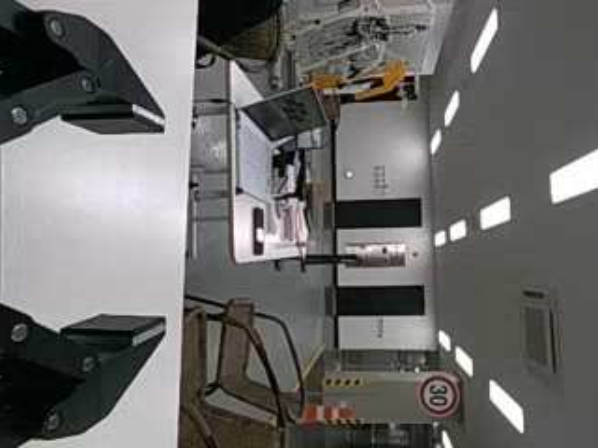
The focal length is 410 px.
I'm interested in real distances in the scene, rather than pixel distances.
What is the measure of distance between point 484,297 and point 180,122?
572.1 centimetres

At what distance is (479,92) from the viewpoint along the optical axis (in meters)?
5.589

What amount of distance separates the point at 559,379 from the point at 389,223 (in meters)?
5.047

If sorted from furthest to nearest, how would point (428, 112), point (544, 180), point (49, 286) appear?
point (428, 112), point (544, 180), point (49, 286)

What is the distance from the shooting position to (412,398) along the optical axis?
722.5cm

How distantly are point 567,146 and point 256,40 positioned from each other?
9.267 feet

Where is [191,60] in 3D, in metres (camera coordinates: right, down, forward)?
(-0.171, -0.263, 0.669)

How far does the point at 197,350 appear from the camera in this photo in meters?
1.560

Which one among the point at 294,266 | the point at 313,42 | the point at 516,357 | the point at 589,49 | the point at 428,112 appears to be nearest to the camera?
the point at 589,49

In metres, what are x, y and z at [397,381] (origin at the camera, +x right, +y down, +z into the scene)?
(1.813, 2.914, 7.332)

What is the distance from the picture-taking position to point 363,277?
8333mm

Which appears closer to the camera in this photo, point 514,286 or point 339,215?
point 514,286

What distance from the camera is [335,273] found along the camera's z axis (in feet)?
27.882

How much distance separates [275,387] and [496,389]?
453.2 cm

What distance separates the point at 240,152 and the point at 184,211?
1.980ft

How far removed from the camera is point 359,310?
8406 millimetres

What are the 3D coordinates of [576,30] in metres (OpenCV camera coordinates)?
(2.162, -1.514, 2.936)

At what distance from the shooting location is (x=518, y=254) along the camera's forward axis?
4248 mm

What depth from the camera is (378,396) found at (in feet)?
24.126

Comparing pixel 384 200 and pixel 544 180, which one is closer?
pixel 544 180

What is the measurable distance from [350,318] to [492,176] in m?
4.473

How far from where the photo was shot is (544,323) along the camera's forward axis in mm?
3550

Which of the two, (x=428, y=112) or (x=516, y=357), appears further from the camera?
(x=428, y=112)
